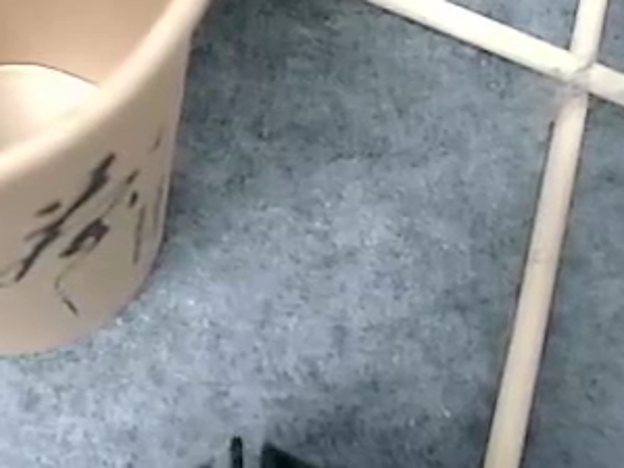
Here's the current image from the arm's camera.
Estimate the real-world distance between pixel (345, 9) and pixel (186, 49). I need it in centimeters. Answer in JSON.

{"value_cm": 10.1}

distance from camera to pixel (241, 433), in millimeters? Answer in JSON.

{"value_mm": 160}

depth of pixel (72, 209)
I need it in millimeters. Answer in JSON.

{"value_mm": 98}

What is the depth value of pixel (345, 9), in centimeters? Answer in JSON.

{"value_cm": 19.1}

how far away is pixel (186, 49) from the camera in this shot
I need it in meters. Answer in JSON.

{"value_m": 0.095}

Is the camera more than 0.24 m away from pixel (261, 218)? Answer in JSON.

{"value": false}

